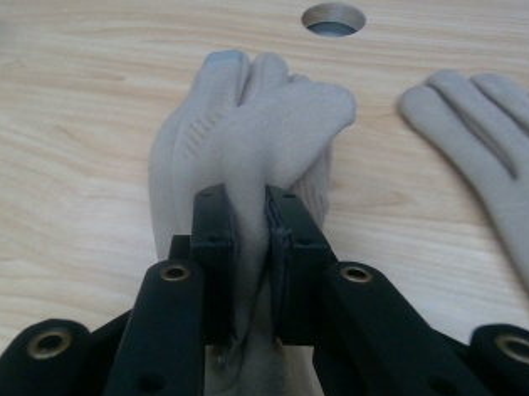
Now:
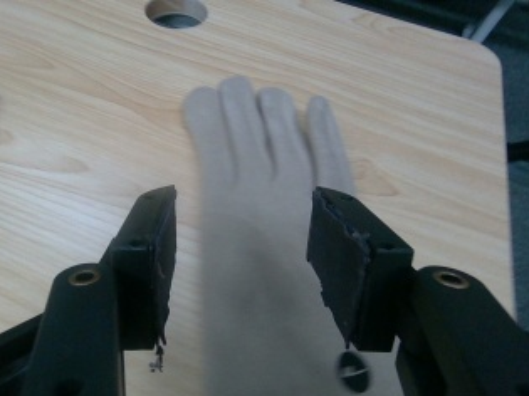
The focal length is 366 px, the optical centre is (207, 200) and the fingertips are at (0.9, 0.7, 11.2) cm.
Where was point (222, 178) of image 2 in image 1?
[494, 172]
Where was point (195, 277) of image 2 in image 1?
[503, 273]
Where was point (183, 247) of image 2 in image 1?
[472, 245]
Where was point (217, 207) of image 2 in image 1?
[506, 201]
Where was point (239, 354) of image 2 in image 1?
out of view
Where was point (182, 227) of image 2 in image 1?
[460, 226]
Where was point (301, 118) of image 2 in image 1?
out of view
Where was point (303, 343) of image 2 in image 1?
out of view
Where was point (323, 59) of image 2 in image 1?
[507, 36]
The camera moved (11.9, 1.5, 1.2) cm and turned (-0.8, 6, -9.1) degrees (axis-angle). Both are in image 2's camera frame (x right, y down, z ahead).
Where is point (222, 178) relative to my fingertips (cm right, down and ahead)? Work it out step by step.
In image 1: (494, 172)
Lens distortion: small
With the camera's turn undone = (494, 172) rotated by (0.8, -6, 9.1) degrees = (438, 209)
Parallax in x = 438 - 222 = 216 px
Pixels from centre = 438 - 207 = 231 px
Depth = (focal length * move right - pixels from centre * move ahead) / parallax = (366 * 11.9 - 231 * 1.2) / 216 = (4355.4 - 277.2) / 216 = 4078.2 / 216 = 18.9 cm
Right of the camera = (x - centre x) * depth / focal length = (222 - 207) * 18.9 / 366 = 0.8 cm
Down from the camera = (y - centre y) * depth / focal length = (178 - 200) * 18.9 / 366 = -1.1 cm
Offset = (right, down, depth) - fingertips = (0.8, -1.1, 18.9) - (0.9, 0.7, 11.2) = (-0.1, -1.8, 7.7) cm
Would the fingertips close on that exact spot? no
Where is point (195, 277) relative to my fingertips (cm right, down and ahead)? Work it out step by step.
In image 1: (503, 273)
Lens distortion: small
With the camera's turn undone = (503, 273) rotated by (0.8, -6, 9.1) degrees = (430, 302)
Parallax in x = 430 - 195 = 235 px
Pixels from centre = 430 - 207 = 223 px
Depth = (focal length * move right - pixels from centre * move ahead) / parallax = (366 * 11.9 - 223 * 1.2) / 235 = (4355.4 - 267.6) / 235 = 4087.8 / 235 = 17.4 cm
Right of the camera = (x - centre x) * depth / focal length = (195 - 207) * 17.4 / 366 = -0.6 cm
Down from the camera = (y - centre y) * depth / focal length = (277 - 200) * 17.4 / 366 = 3.7 cm
Offset = (right, down, depth) - fingertips = (-0.6, 3.7, 17.4) - (0.9, 0.7, 11.2) = (-1.5, 3.0, 6.2) cm
Would the fingertips close on that exact spot? no
